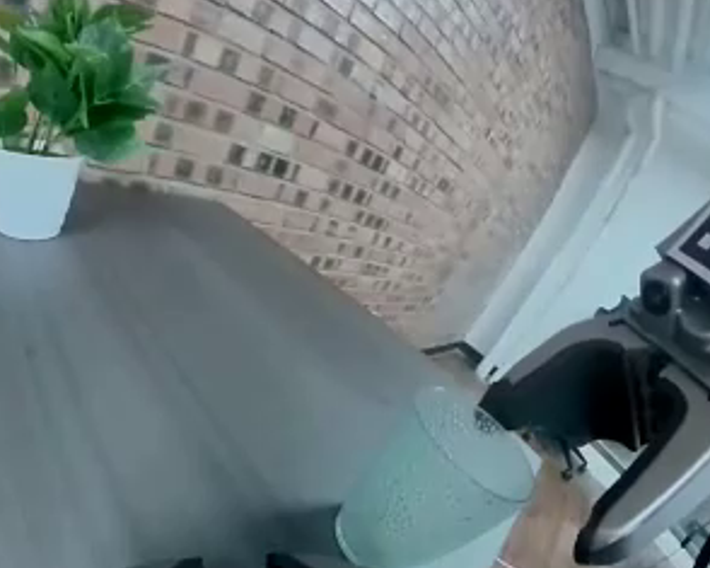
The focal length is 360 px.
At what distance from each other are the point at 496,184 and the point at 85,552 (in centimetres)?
219.5

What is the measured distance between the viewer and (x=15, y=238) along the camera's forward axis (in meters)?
0.289

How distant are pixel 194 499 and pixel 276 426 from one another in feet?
0.306

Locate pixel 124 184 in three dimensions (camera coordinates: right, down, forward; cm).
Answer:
(-43.6, -21.8, 63.2)

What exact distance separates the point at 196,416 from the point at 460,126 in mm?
1507

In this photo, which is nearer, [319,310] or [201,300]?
[201,300]

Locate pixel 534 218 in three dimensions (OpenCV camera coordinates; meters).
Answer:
(1.411, -0.534, 2.960)

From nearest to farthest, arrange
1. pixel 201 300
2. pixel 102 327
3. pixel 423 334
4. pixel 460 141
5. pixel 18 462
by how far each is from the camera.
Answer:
pixel 18 462, pixel 102 327, pixel 201 300, pixel 460 141, pixel 423 334

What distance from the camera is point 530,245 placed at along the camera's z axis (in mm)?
3150

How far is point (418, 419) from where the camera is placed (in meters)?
0.165

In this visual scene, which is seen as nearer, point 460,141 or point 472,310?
point 460,141

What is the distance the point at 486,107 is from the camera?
1.524 m

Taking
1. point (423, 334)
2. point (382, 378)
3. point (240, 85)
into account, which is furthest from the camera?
point (423, 334)

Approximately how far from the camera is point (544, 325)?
115.32 inches

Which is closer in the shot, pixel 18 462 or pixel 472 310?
pixel 18 462

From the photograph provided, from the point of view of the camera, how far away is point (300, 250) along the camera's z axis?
1.146 metres

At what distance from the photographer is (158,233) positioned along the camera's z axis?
48.0 centimetres

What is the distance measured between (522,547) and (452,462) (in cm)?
195.2

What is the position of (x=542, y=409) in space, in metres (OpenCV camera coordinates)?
(0.120, 0.072, 0.220)

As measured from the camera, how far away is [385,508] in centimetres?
16.3

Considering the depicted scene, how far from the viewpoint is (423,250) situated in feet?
5.856

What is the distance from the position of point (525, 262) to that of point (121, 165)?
10.385ft

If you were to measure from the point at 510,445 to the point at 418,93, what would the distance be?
119.8 centimetres
